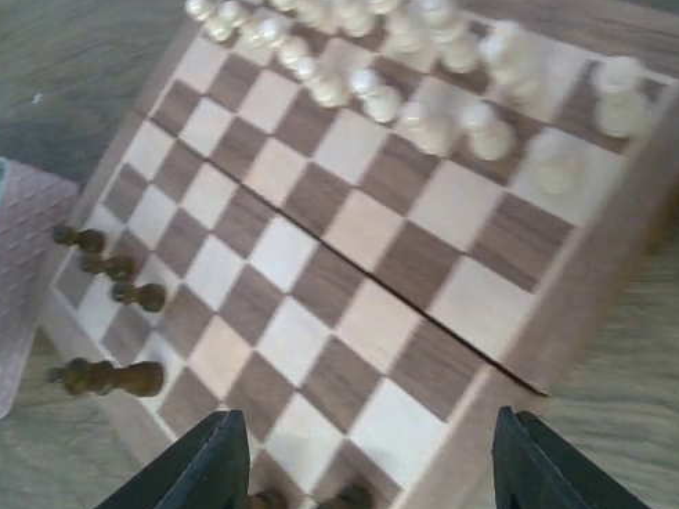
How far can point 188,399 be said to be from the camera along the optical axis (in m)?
0.27

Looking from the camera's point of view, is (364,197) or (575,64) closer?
(575,64)

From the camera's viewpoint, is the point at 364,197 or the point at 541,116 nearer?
the point at 541,116

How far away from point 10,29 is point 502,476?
1.918 feet

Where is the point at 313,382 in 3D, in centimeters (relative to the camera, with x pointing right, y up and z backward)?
(-1.1, -5.5, -23.2)

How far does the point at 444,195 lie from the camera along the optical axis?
0.723 ft

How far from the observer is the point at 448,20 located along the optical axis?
7.91 inches

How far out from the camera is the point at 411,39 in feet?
0.78

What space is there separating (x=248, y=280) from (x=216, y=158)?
0.242ft

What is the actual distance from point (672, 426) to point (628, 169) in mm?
92

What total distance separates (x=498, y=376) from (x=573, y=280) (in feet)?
0.14

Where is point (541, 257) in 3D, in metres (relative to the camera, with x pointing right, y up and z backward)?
(0.074, -0.001, -0.195)

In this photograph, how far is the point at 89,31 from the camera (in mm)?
436

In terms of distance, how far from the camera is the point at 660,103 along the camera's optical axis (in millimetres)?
186

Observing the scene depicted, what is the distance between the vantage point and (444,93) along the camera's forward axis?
231 millimetres

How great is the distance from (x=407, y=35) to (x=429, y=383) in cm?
15.0

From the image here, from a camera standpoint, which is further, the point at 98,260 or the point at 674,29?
the point at 98,260

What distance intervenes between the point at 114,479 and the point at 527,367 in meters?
0.25

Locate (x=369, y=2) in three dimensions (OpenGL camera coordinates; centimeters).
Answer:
(1.3, 10.4, -22.0)

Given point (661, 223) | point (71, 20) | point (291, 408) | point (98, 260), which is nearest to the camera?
point (661, 223)

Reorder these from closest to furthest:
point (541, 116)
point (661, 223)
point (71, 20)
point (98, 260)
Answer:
point (661, 223) < point (541, 116) < point (98, 260) < point (71, 20)

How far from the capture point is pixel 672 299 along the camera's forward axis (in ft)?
0.63

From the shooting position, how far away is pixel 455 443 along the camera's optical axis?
7.73 inches
